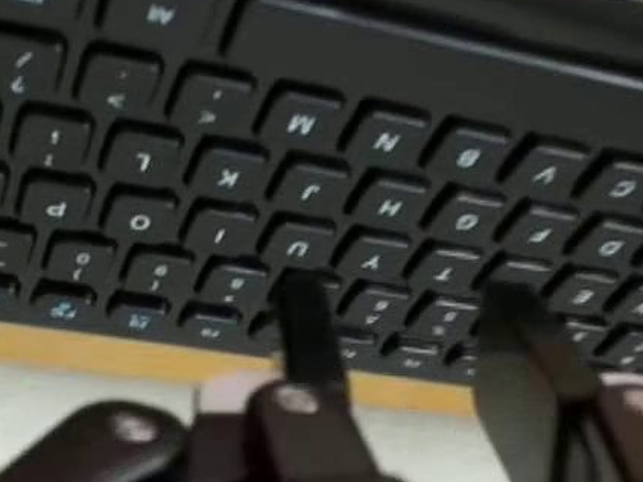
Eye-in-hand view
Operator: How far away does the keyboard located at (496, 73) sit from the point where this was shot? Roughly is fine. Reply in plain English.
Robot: The keyboard located at (496, 73) has a depth from the camera of 0.22m.
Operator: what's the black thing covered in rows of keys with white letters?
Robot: it's a keyboard.
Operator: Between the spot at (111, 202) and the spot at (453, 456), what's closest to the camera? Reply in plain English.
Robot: Between the spot at (111, 202) and the spot at (453, 456), the one that comes first in depth is the spot at (111, 202).
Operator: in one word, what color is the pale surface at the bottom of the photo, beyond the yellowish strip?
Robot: white
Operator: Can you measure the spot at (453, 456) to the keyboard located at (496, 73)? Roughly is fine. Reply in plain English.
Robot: The spot at (453, 456) and the keyboard located at (496, 73) are 0.22m apart.
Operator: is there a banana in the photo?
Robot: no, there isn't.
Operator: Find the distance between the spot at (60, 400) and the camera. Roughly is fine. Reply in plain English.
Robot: The estimated depth of the spot at (60, 400) from the camera is 0.38m.
